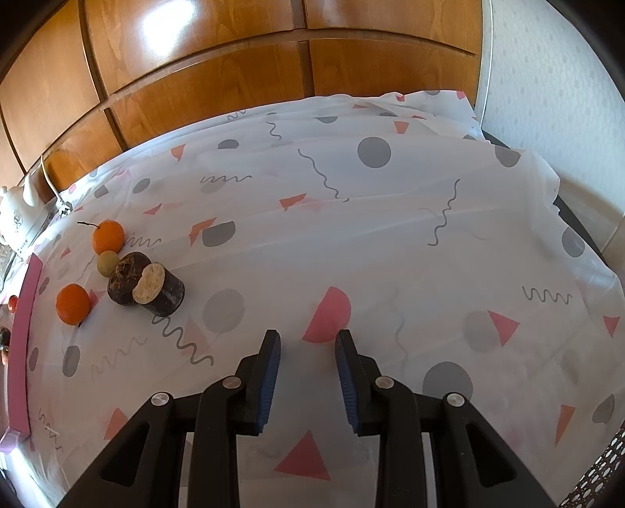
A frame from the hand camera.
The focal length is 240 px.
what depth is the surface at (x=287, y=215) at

Its depth is about 0.190 metres.

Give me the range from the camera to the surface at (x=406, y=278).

0.144 metres from the camera.

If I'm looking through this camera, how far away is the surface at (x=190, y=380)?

Depth: 0.117 metres.

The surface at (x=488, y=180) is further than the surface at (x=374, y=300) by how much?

Roughly 0.024 metres.

